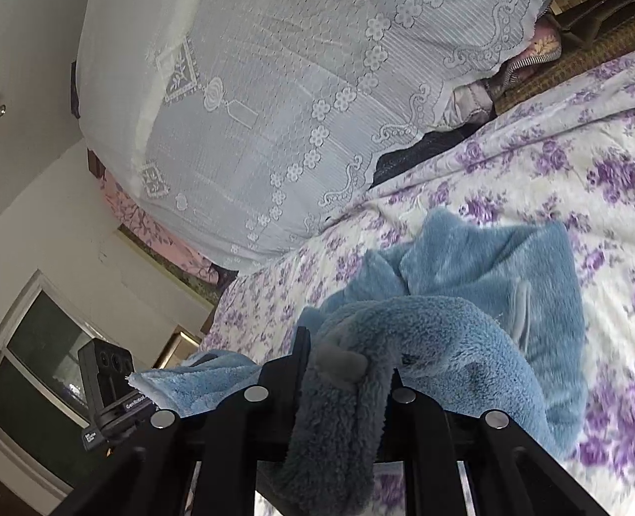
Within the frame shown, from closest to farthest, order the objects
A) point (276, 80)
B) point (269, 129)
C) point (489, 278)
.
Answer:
point (489, 278) → point (276, 80) → point (269, 129)

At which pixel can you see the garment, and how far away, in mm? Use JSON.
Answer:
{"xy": [501, 268], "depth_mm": 209}

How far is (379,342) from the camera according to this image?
0.10 m

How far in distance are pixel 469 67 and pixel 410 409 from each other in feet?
1.59

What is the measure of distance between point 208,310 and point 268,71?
1603 mm

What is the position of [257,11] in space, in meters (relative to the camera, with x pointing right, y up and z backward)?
(-0.121, 0.472, -0.438)

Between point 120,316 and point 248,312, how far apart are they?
3.889 ft

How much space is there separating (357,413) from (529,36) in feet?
1.60

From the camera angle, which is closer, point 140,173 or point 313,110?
point 313,110

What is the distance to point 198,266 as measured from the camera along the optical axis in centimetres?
160.5

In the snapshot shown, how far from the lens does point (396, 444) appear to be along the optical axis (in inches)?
2.93

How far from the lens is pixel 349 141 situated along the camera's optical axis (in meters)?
0.60

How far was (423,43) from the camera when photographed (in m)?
0.37

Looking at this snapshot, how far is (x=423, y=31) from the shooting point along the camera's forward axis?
0.35 metres

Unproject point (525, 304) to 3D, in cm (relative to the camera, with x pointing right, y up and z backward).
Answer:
(14.6, -3.3, -17.7)

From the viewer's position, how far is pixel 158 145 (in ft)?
2.65

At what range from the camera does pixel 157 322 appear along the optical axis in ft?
5.46

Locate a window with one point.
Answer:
(30, 368)

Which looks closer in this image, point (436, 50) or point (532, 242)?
point (532, 242)
